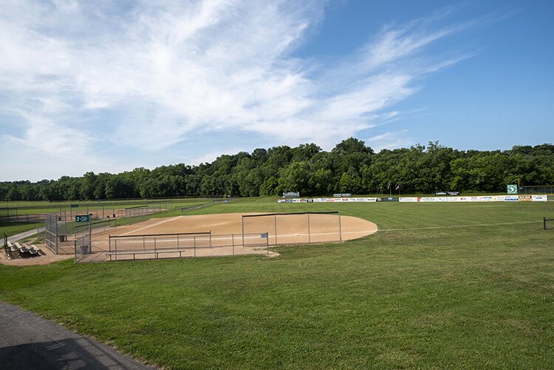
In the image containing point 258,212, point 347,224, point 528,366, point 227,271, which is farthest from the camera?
point 258,212

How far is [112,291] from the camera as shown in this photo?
41.7ft

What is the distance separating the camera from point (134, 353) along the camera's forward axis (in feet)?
24.4

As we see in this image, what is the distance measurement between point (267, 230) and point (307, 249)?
11.4 meters

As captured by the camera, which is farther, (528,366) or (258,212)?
(258,212)

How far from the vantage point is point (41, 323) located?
31.9 ft

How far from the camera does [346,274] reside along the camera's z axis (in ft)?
44.3

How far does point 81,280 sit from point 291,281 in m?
9.63

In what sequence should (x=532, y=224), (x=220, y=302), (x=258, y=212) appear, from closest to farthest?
(x=220, y=302)
(x=532, y=224)
(x=258, y=212)

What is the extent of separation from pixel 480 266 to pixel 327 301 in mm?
7697

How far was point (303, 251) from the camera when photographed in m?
22.0

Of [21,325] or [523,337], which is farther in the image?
[21,325]

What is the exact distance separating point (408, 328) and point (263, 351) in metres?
3.37

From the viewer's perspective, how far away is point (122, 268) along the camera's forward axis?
18.1 metres

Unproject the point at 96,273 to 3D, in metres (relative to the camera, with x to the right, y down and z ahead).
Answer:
(-9.00, 4.40, 17.20)

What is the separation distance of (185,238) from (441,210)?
119 feet

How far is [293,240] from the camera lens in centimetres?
2773

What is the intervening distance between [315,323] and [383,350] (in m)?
1.93

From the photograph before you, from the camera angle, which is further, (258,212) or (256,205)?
(256,205)

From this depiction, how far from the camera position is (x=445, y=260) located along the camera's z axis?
52.7 ft

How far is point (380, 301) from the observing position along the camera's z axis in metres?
9.85

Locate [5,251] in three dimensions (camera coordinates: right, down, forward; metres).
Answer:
(-18.70, 4.55, 23.80)

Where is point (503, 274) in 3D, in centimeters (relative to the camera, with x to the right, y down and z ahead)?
(814, 320, 1241)
